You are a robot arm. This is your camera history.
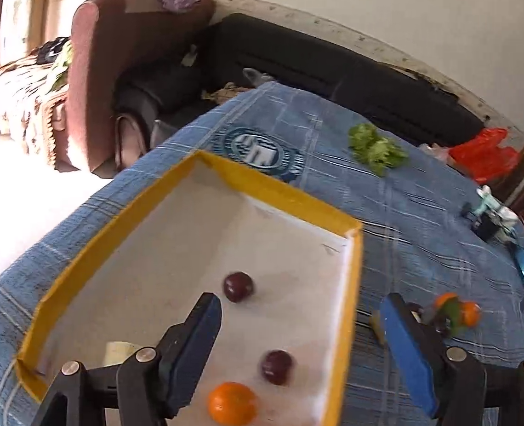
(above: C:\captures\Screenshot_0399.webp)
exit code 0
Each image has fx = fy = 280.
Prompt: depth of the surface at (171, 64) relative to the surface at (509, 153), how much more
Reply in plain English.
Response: That's about 37.0 centimeters.

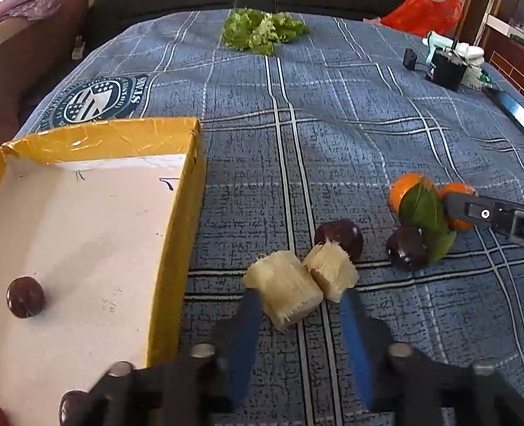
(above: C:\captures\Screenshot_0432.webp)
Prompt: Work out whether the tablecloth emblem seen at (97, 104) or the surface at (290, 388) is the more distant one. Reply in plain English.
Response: Probably the tablecloth emblem seen at (97, 104).

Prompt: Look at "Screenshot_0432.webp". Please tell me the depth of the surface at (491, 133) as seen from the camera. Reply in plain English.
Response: Around 26.1 centimeters.

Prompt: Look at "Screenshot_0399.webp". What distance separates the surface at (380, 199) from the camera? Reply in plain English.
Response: 44.9 centimeters, roughly.

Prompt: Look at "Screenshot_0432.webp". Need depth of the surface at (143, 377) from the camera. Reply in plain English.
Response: Looks like 7.2 centimeters.

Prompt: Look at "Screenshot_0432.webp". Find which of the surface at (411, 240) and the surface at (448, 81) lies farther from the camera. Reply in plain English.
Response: The surface at (448, 81) is more distant.

